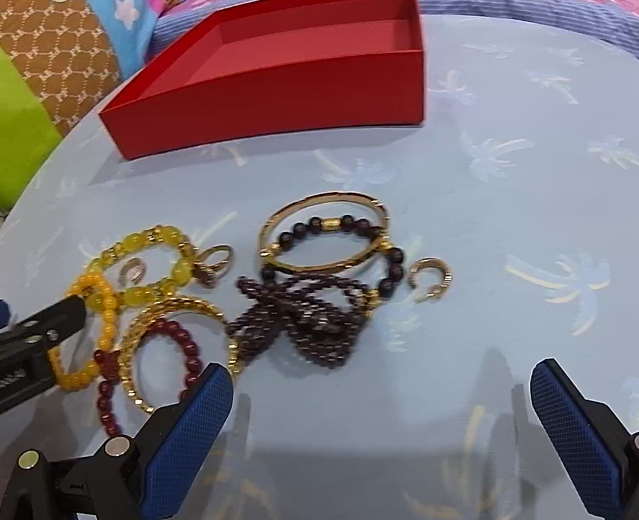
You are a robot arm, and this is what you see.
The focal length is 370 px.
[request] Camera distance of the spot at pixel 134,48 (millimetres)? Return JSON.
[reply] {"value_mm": 448}
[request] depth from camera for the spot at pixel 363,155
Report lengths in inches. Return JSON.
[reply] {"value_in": 8.1}
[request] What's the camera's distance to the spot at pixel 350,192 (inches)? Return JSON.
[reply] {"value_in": 7.5}
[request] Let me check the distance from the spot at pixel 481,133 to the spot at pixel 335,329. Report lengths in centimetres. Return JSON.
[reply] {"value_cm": 15.4}
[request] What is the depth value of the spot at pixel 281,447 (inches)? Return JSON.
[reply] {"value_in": 4.9}
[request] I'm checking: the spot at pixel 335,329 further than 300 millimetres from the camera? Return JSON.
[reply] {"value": false}
